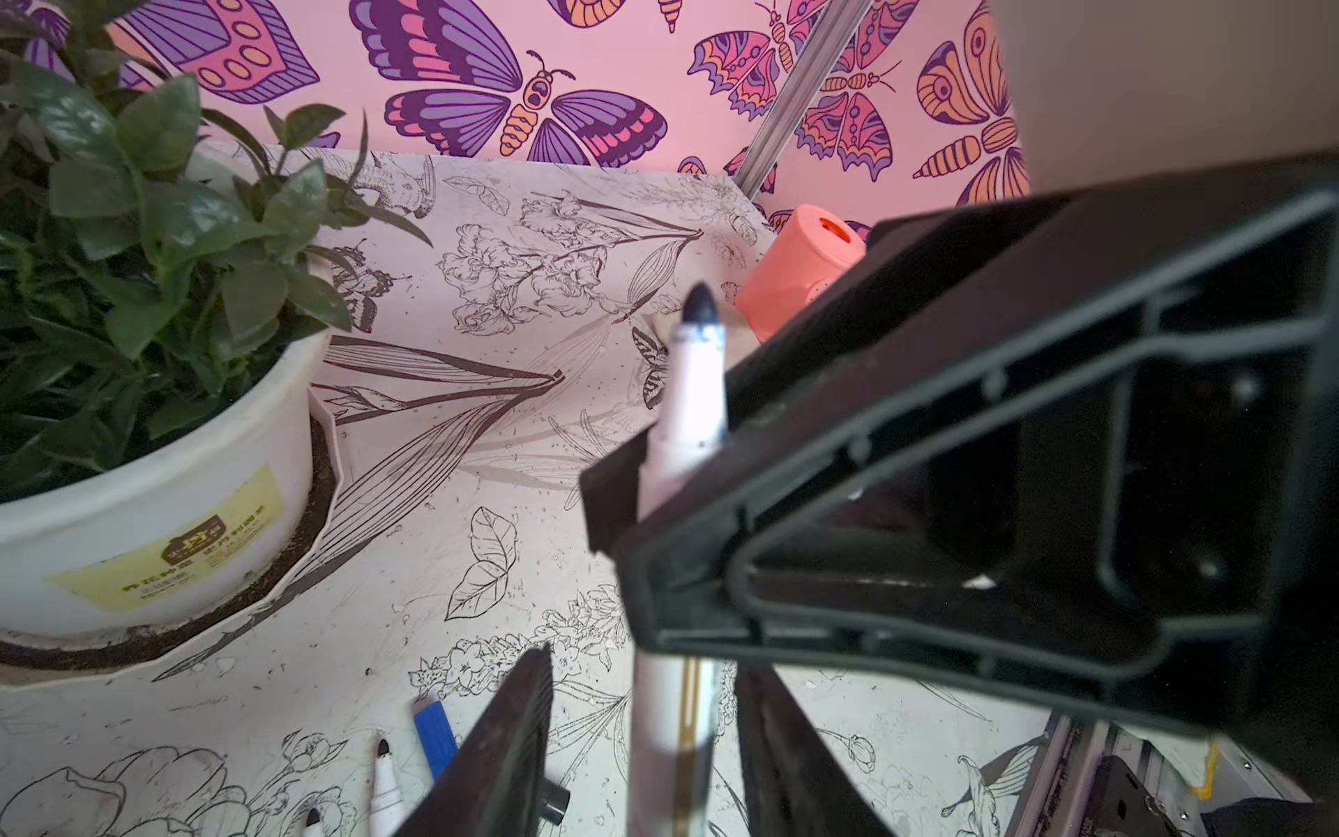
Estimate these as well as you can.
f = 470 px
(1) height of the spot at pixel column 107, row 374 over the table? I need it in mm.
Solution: 140
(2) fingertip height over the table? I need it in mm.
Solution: 198
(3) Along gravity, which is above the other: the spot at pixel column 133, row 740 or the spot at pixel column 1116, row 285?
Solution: spot at pixel column 1116, row 285
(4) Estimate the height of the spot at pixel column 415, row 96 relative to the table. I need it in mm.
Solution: 45
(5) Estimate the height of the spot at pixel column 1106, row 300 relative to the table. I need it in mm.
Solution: 285
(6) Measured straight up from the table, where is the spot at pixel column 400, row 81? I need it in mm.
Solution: 56
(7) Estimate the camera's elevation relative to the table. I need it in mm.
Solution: 295
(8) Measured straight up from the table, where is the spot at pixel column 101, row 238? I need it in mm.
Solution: 175
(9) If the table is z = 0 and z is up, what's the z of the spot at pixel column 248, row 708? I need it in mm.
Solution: 0
